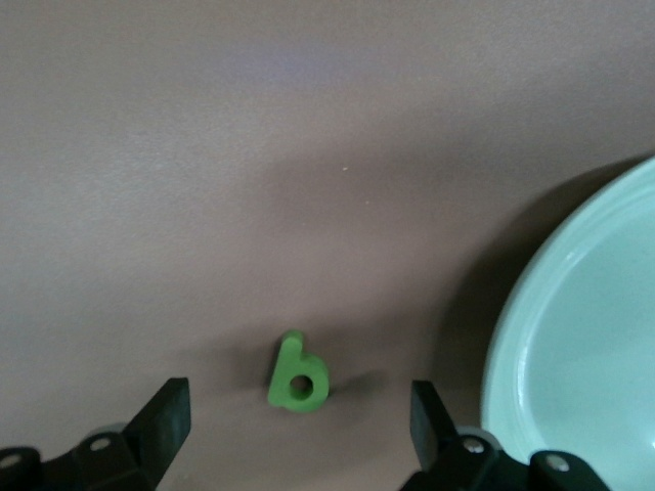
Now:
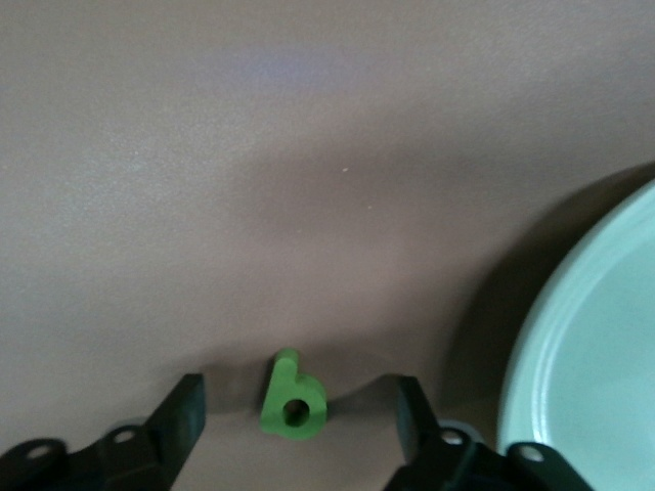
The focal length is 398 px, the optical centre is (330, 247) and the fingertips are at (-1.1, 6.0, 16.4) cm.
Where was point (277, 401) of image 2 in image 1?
[283, 377]
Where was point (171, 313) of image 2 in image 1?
[188, 298]
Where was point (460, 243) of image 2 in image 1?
[447, 235]
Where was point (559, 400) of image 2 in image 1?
[538, 377]
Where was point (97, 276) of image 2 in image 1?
[122, 265]
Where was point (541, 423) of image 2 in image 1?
[522, 398]
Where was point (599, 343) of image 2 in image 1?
[574, 324]
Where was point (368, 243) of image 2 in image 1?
[366, 235]
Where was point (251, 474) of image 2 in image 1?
[259, 443]
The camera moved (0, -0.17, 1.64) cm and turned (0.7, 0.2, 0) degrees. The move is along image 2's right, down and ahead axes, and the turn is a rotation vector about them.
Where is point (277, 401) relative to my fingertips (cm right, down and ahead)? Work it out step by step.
In image 1: (283, 377)
Lens distortion: small
Corrected for the turn = (283, 377) rotated by (-0.7, -0.2, 0) degrees = (281, 382)
Parallax in y = 382 − 401 = -19 px
Pixels from centre = 382 − 247 = 135 px
Depth = (focal length × move down − pixels from centre × move ahead) / parallax = (398 × (-0.17) − 135 × 1.64) / (-19) = (-67.66 − 221.4) / (-19) = -289.06 / (-19) = 15.2 cm
Right of the camera = (x − centre x) × depth / focal length = (277 − 330) × 15.2 / 398 = -2.0 cm
Down from the camera = (y − centre y) × depth / focal length = (401 − 247) × 15.2 / 398 = 5.9 cm
From the fingertips = (right, down, depth) − fingertips = (-2.0, 5.9, 15.2) − (-1.1, 6.0, 16.4) = (-0.9, -0.1, -1.2) cm
Would the fingertips close on that exact spot? yes
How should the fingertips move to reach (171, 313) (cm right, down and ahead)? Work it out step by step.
In image 1: (188, 298)
Lens distortion: small
Corrected for the turn = (188, 298) rotated by (-0.7, -0.2, 0) degrees = (186, 303)
Parallax in x = 186 − 171 = 15 px
Pixels from centre = 186 − 330 = -144 px
Depth = (focal length × move right − pixels from centre × move ahead) / parallax = (398 × 0 − (-144) × 1.64) / 15 = (0 − (-236.16)) / 15 = 236.16 / 15 = 15.7 cm
Right of the camera = (x − centre x) × depth / focal length = (171 − 330) × 15.7 / 398 = -6.3 cm
Down from the camera = (y − centre y) × depth / focal length = (313 − 247) × 15.7 / 398 = 2.6 cm
From the fingertips = (right, down, depth) − fingertips = (-6.3, 2.6, 15.7) − (-1.1, 6.0, 16.4) = (-5.2, -3.4, -0.7) cm
Would the fingertips close on that exact spot? no
